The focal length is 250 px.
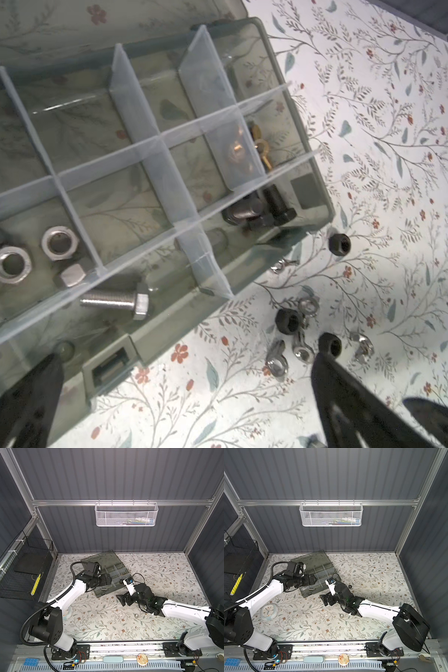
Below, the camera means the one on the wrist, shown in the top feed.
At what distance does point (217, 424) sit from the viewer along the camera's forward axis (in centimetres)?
23.7

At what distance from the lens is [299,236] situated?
0.248 m

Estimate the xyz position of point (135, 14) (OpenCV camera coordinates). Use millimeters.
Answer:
(-84, -182, 223)

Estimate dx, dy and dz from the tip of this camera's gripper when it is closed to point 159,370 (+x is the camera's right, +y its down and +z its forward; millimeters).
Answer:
(-42, 68, 118)

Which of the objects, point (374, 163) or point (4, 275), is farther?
point (374, 163)

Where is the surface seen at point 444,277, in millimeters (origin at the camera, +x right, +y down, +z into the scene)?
(359, 84, 480)

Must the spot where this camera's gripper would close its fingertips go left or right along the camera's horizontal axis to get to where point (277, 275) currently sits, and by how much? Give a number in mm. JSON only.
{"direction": "right", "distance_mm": 71}

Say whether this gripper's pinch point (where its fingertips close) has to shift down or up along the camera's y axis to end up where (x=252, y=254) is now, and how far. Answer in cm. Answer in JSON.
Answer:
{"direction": "up", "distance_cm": 2.2}

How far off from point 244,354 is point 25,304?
20.1 centimetres

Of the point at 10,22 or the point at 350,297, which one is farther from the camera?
the point at 350,297

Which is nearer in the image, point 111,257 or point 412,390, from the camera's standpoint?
point 111,257

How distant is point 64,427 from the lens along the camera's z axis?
0.133 metres

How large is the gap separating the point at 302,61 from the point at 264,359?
1.118ft

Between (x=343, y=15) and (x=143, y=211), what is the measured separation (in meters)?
0.407

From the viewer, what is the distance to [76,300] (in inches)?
7.14

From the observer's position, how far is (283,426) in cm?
27.8

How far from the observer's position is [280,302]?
0.290 meters

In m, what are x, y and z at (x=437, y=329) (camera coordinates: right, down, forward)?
(0.332, 0.156, 0.455)

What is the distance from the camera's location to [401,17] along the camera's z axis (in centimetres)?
48.6

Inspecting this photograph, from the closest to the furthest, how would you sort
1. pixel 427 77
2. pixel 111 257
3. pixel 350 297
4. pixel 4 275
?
pixel 4 275
pixel 111 257
pixel 350 297
pixel 427 77

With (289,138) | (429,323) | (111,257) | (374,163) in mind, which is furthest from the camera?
(429,323)

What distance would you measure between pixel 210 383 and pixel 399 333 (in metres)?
0.305

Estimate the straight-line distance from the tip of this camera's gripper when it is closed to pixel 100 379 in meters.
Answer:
0.100

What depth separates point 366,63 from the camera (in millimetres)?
416

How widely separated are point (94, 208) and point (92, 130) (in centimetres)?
6.2

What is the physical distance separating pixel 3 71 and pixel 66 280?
0.122 metres

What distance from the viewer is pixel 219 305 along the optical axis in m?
0.192
